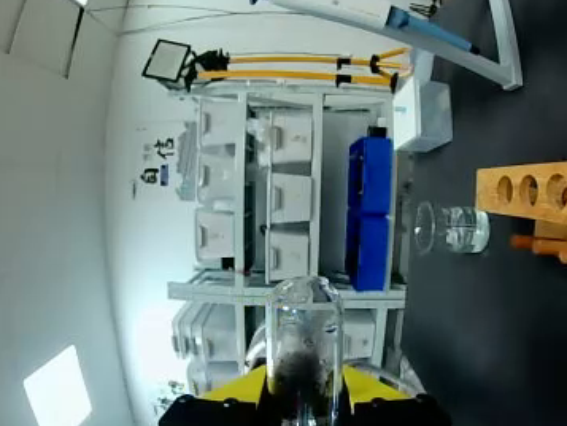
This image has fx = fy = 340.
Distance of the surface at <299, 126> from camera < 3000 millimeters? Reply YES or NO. YES
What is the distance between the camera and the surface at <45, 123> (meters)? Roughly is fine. 1.72 meters
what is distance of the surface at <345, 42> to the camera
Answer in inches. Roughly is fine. 89 inches
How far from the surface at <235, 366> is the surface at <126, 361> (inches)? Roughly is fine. 52 inches
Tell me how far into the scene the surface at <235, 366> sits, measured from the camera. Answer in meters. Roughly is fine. 1.99 meters
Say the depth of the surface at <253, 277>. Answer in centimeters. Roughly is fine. 212 centimeters
